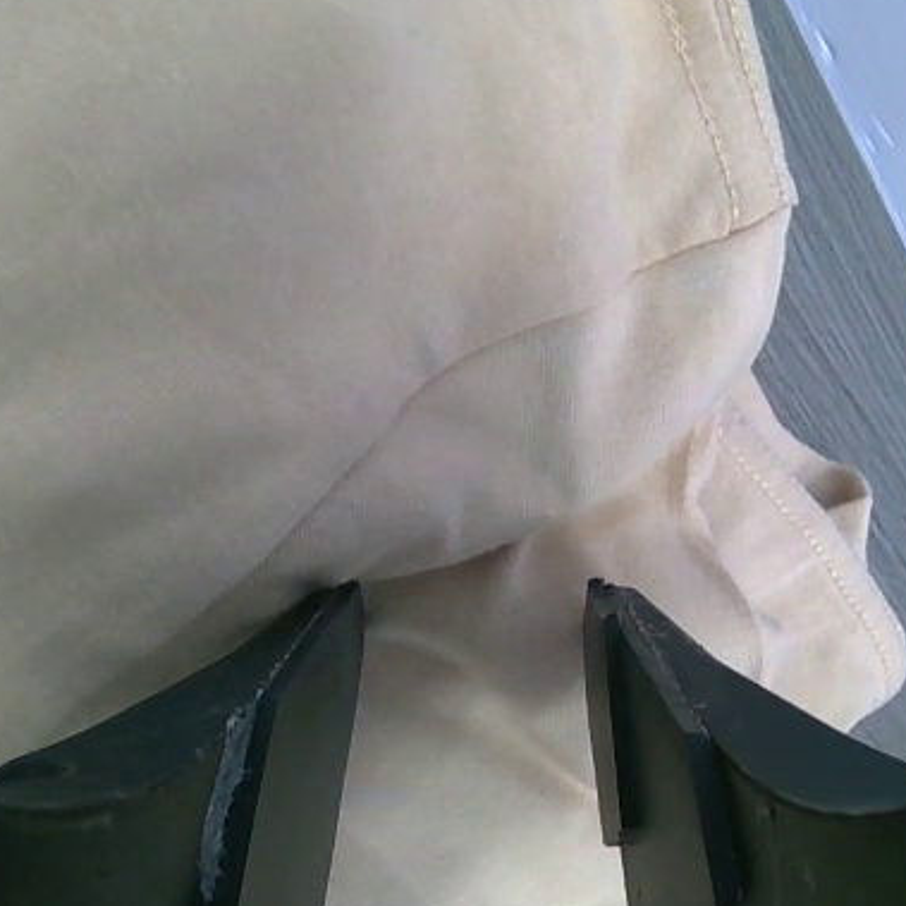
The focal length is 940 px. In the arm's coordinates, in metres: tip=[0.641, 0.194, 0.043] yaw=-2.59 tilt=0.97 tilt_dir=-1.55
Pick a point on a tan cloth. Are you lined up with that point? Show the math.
Tan cloth: at (187, 273)
Where the gripper would land if it went straight down: (441, 603)
Gap right in the picture ≈ -0.041 m
Gap up in the picture ≈ 0.049 m
Picture right, in the arm's axes = (cos(yaw), sin(yaw)) = (cos(-2.59), sin(-2.59)) = (-0.852, -0.524)
Picture up, in the arm's axes = (-sin(yaw), cos(yaw)) = (0.524, -0.852)
Move = gap right * picture right + gap up * picture up = -0.041 * (-0.852, -0.524) + 0.049 * (0.524, -0.852) = (0.061, -0.020) m
Goal = tip + move = (0.641, 0.194) + (0.061, -0.020) = (0.702, 0.174) m
Length of the move = sqrt(0.061^2 + (-0.020)^2) = 0.064 m
Lined up (within 0.02 m)? 0.064 >= 0.02, so no
